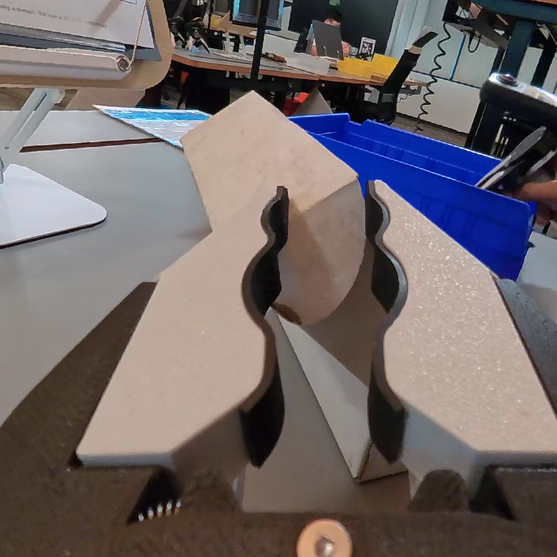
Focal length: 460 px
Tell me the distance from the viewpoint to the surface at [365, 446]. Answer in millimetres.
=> 233 millimetres.
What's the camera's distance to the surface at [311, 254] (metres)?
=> 0.149 metres.
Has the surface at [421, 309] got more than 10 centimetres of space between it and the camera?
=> No.
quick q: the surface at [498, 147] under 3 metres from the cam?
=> Yes.
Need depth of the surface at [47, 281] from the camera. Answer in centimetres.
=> 33.8 centimetres.
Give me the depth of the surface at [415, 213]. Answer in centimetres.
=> 11.3 centimetres.
